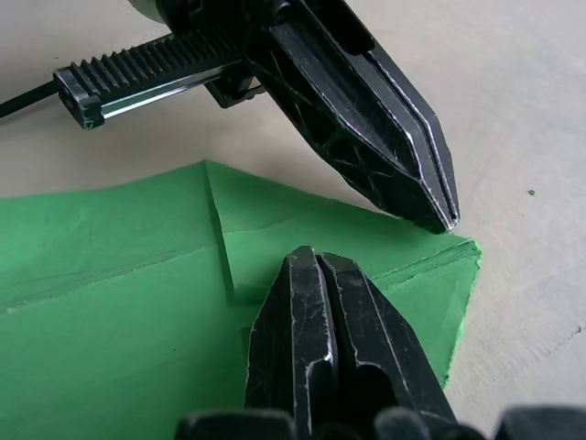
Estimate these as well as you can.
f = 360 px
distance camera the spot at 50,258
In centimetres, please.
11.7 centimetres or so.

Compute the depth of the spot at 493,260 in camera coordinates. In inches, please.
It's roughly 4.1 inches from the lens.

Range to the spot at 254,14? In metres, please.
I'd estimate 0.094 metres.

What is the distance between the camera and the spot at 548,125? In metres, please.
It's about 0.130 metres away.

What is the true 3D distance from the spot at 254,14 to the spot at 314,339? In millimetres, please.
Looks like 83 millimetres.

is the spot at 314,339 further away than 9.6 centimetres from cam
no

